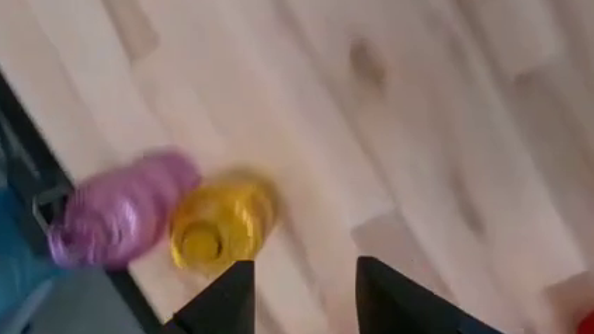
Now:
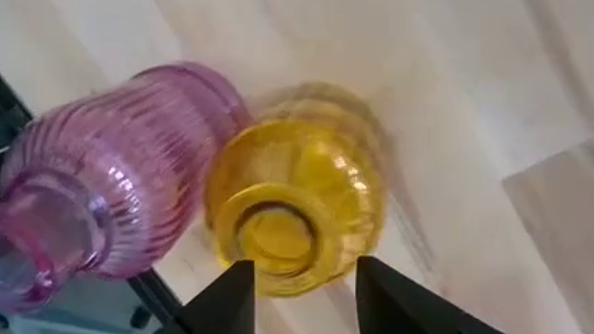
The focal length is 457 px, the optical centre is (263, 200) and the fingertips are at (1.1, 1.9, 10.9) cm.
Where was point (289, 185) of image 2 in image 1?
[215, 219]
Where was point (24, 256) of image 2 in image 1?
[76, 249]
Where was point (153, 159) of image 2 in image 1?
[147, 207]
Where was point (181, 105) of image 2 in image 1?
[165, 179]
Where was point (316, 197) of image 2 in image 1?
[226, 225]
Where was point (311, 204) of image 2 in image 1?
[221, 227]
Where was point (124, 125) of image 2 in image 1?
[133, 188]
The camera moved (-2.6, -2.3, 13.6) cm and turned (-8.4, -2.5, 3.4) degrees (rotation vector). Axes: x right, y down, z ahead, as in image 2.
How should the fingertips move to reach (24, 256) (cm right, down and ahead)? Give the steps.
Same point in image 1: (76, 249)
Lens distortion: small
Without the rotation = (76, 249) rotated by (8.4, 2.5, -3.4) degrees = (101, 192)
Shift in x = 101 - 24 = 77 px
Pixels from centre = 101 - 263 = -162 px
Depth = (focal length * move right - pixels from centre * move ahead) / shift = (457 * (-2.6) - (-162) * 13.6) / 77 = (-1188.2 - (-2203.2)) / 77 = 1015 / 77 = 13.2 cm
Right of the camera = (x - centre x) * depth / focal length = (24 - 263) * 13.2 / 457 = -6.9 cm
Down from the camera = (y - centre y) * depth / focal length = (256 - 200) * 13.2 / 457 = 1.6 cm
From the fingertips = (right, down, depth) - fingertips = (-6.9, 1.6, 13.2) - (1.1, 1.9, 10.9) = (-8.0, -0.3, 2.3) cm
Would closing now pinch that exact spot? no
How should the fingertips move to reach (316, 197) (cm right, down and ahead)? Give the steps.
Same point in image 1: (226, 225)
Lens distortion: small
Without the rotation = (226, 225) rotated by (8.4, 2.5, -3.4) degrees = (246, 159)
Shift in x = 246 - 316 = -70 px
Pixels from centre = 246 - 263 = -17 px
Depth = (focal length * move right - pixels from centre * move ahead) / shift = (457 * (-2.6) - (-17) * 13.6) / (-70) = (-1188.2 - (-231.2)) / (-70) = -957 / (-70) = 13.7 cm
Right of the camera = (x - centre x) * depth / focal length = (316 - 263) * 13.7 / 457 = 1.6 cm
Down from the camera = (y - centre y) * depth / focal length = (197 - 200) * 13.7 / 457 = -0.1 cm
From the fingertips = (right, down, depth) - fingertips = (1.6, -0.1, 13.7) - (1.1, 1.9, 10.9) = (0.5, -2.0, 2.8) cm
Would closing now pinch that exact spot? no
